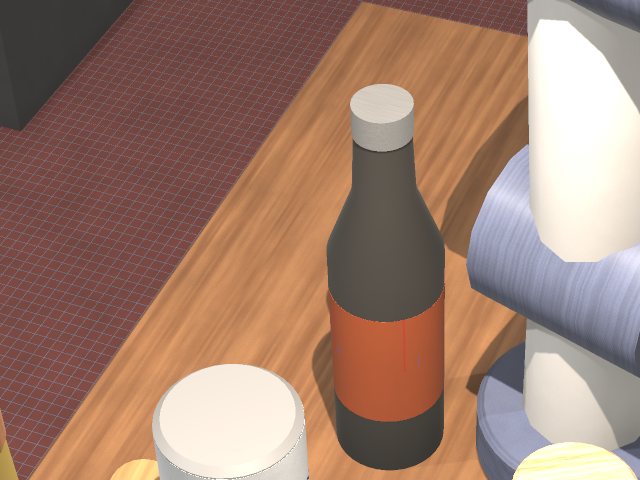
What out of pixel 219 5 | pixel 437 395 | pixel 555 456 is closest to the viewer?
pixel 555 456

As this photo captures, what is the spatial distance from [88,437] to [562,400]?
0.271m

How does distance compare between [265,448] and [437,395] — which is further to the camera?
[437,395]

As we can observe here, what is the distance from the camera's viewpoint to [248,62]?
278.4 cm

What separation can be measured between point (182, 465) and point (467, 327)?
0.264 metres

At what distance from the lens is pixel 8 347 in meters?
2.344

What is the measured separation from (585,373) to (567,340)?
0.072ft

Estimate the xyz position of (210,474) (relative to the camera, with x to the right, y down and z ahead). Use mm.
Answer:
(-51, 110, 832)

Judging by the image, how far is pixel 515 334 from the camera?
3.411 ft

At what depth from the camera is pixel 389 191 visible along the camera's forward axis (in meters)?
0.851

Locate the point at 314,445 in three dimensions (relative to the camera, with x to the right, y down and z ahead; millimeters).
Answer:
(-3, 114, 983)

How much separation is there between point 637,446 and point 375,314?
16.1cm

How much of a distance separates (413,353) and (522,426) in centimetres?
7.9

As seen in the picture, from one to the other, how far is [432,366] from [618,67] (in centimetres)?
23.8

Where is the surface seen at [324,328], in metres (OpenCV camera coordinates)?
(0.003, 0.052, 1.050)

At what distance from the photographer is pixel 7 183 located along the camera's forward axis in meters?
2.592

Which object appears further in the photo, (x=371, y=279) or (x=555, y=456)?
(x=371, y=279)

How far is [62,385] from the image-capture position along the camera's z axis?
2.289 meters

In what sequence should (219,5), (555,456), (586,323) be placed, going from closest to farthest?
(555,456) < (586,323) < (219,5)

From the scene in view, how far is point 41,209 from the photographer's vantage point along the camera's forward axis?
254.6 cm

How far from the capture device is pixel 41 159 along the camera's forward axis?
262.9 cm

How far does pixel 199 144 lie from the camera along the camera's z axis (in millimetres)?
2639

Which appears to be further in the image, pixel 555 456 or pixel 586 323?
pixel 586 323
